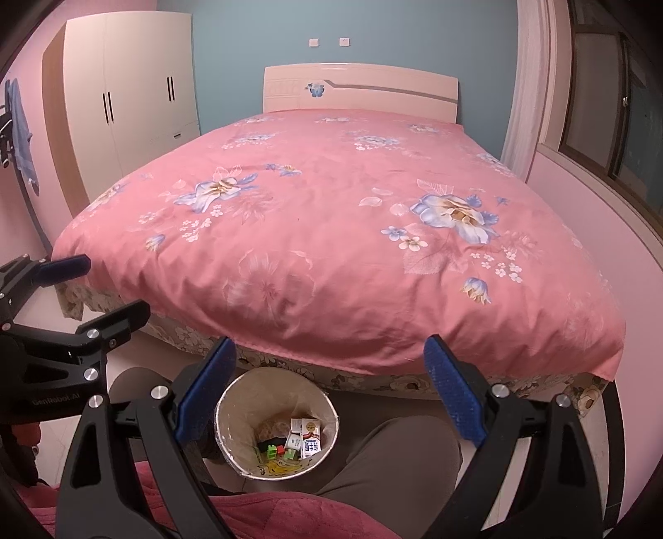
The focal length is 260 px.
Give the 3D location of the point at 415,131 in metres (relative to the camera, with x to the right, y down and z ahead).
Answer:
(0.545, -0.879, 1.346)

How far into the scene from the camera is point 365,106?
1.891 meters

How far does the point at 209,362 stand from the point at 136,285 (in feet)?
1.566

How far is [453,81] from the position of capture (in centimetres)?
155.4

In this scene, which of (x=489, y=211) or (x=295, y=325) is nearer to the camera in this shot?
(x=295, y=325)

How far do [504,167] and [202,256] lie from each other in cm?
127.3

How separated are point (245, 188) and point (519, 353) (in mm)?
700

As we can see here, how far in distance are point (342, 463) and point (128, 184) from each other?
124.3 cm

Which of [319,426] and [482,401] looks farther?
[319,426]

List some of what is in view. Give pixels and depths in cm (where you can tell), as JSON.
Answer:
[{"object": "white wardrobe", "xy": [133, 95]}, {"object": "pink floral cover", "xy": [332, 232], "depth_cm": 44.2}]

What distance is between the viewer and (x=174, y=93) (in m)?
1.736

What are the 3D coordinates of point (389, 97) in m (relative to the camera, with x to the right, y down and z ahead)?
(0.532, -1.525, 1.798)

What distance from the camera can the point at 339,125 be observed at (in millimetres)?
1350

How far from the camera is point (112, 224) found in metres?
0.502

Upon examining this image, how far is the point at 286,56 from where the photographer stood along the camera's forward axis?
5.623ft

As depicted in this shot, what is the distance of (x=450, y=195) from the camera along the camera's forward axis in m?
0.582

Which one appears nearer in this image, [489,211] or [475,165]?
[489,211]

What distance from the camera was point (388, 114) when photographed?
1.778 meters
